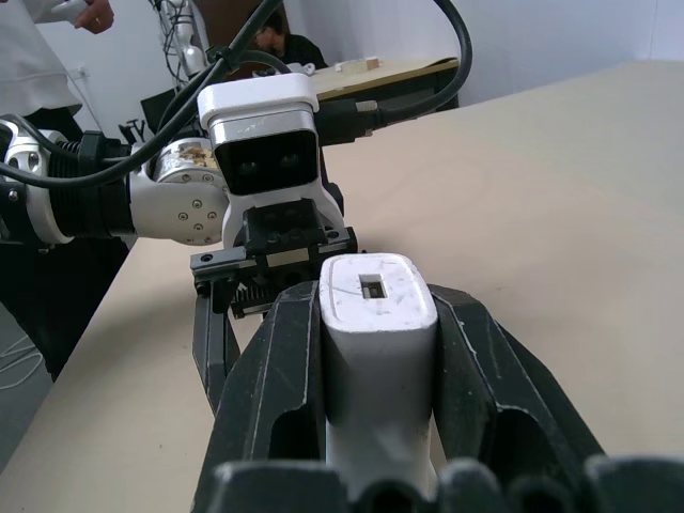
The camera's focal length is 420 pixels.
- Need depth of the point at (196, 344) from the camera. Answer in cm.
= 17.1
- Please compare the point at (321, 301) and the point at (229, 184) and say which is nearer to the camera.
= point at (321, 301)
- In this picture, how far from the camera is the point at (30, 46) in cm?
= 84.9
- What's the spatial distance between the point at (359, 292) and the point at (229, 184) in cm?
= 11.0
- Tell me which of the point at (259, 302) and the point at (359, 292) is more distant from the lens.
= point at (259, 302)
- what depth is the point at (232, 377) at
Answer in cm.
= 6.4
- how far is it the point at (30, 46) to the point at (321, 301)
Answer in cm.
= 106.8
